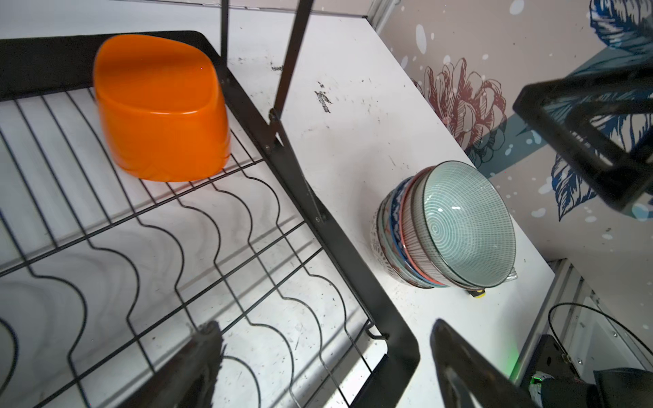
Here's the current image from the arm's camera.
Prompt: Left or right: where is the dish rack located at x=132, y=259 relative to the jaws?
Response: That's left.

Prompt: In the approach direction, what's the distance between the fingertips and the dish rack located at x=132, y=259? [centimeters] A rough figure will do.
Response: 9 cm along the approach axis.

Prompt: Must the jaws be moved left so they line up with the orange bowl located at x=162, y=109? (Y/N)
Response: Y.

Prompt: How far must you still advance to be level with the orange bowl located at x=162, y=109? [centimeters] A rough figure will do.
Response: Around 13 cm to go.

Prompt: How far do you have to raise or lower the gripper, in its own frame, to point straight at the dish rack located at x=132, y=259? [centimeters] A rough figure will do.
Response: Move the gripper 4 cm down.

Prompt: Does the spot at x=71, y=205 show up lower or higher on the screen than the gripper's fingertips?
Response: The spot at x=71, y=205 is higher in the image.

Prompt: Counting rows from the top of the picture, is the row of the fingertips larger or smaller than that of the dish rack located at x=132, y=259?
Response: The row number is larger for the fingertips.

